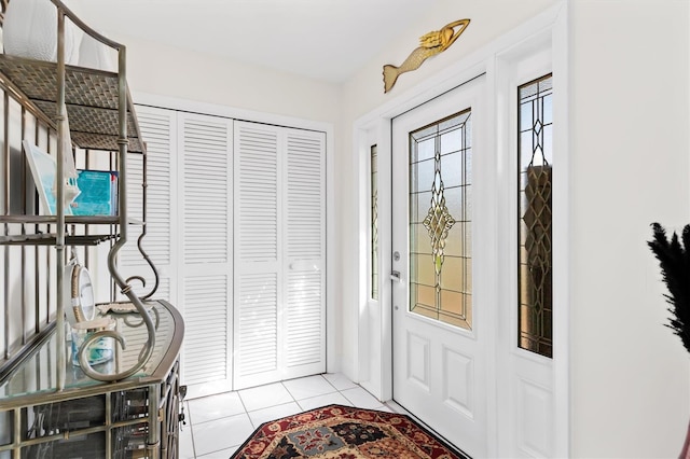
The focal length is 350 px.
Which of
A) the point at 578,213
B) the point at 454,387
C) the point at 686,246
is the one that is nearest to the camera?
the point at 686,246

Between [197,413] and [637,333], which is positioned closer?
[637,333]

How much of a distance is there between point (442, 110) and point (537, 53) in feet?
2.07

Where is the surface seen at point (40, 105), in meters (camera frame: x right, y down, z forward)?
(-1.05, -0.43, 1.20)

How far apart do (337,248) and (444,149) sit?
1.39 meters

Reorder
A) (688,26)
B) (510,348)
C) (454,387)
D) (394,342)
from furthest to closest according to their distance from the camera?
(394,342), (454,387), (510,348), (688,26)

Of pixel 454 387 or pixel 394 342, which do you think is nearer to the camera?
pixel 454 387

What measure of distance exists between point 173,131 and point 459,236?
7.02ft

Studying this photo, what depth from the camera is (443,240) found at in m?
2.18

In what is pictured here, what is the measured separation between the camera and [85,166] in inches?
82.4

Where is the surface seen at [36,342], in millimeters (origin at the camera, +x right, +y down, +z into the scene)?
(-1030, 376, 1165)

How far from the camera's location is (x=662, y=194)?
3.69 ft

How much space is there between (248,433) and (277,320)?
91 cm

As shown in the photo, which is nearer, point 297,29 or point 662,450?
point 662,450

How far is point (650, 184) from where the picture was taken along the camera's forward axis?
115cm

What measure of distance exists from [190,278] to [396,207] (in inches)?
64.2

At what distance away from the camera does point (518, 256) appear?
1.70 metres

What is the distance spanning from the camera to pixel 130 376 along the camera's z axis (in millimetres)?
869

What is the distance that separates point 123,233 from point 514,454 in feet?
6.31

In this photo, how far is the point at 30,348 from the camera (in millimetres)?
1107

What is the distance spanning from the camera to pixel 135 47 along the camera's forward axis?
7.97 ft

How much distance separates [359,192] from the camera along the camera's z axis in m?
2.86

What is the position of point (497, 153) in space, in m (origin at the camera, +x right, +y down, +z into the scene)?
(0.75, -0.37, 1.72)
